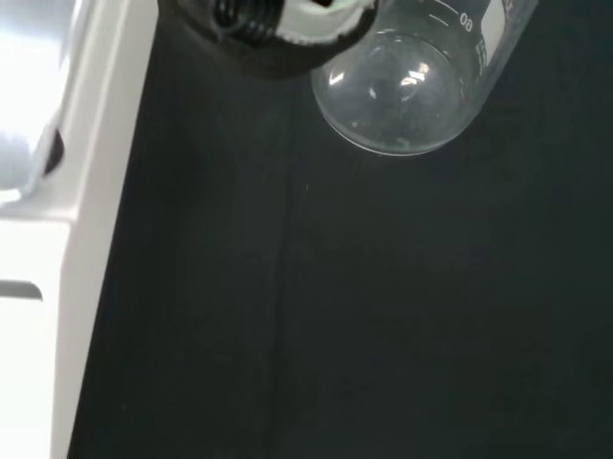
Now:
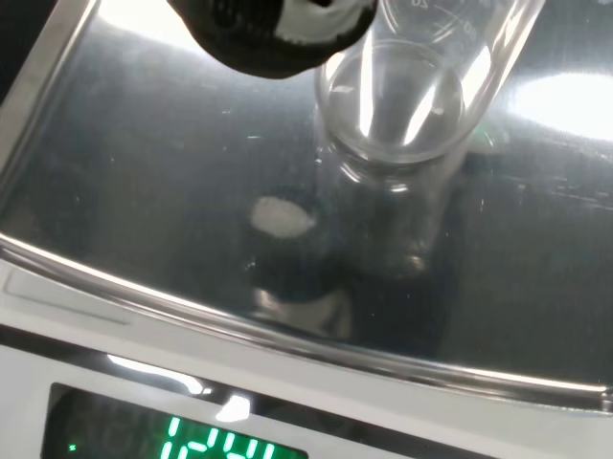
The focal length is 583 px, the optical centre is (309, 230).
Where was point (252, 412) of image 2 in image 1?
out of view
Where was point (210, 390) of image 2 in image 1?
out of view
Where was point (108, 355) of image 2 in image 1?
out of view
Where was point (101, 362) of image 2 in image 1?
out of view
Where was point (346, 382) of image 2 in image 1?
out of view
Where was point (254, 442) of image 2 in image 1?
out of view
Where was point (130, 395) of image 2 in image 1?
out of view
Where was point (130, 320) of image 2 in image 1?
out of view
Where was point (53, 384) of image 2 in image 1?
out of view
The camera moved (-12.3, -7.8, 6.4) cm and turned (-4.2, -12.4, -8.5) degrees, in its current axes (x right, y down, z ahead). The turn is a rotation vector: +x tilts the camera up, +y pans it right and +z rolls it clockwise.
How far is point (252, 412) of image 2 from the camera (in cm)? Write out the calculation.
In image 1: out of view, so can't triangulate
Estimated depth ≈ 16.6 cm
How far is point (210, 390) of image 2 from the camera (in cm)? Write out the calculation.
In image 1: out of view, so can't triangulate
Estimated depth ≈ 16.7 cm
